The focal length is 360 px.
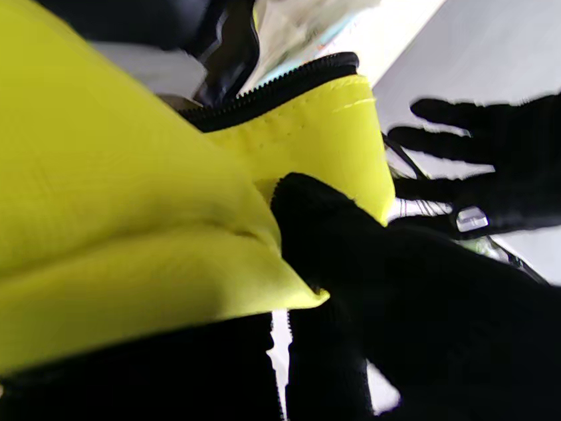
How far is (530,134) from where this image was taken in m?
0.235

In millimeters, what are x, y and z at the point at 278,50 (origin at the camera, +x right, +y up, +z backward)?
(-3, 147, -339)

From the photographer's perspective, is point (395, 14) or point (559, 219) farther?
point (395, 14)

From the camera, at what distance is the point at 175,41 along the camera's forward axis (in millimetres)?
223

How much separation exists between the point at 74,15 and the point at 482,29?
0.976 metres

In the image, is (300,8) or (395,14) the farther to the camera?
(395,14)

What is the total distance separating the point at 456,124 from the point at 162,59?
0.207m

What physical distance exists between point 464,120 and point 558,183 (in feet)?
0.261

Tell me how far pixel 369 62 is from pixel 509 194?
51.0 cm

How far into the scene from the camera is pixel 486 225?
22.2 centimetres

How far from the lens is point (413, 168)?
39.68 inches

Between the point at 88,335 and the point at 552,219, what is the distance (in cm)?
23.8

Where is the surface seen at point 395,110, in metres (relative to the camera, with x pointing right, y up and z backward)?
(0.318, 0.280, -1.037)

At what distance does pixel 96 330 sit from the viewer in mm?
68

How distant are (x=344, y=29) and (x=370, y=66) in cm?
32.5

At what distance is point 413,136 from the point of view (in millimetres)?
288

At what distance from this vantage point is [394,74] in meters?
1.010

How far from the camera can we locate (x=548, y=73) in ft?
2.774

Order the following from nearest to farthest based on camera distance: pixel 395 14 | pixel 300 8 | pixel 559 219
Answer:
pixel 559 219, pixel 300 8, pixel 395 14

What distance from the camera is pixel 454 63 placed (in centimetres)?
93.0

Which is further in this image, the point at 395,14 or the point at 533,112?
the point at 395,14

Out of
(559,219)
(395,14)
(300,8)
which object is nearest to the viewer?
(559,219)

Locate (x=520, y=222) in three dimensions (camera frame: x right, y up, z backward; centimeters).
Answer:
(13.8, -0.7, -21.6)
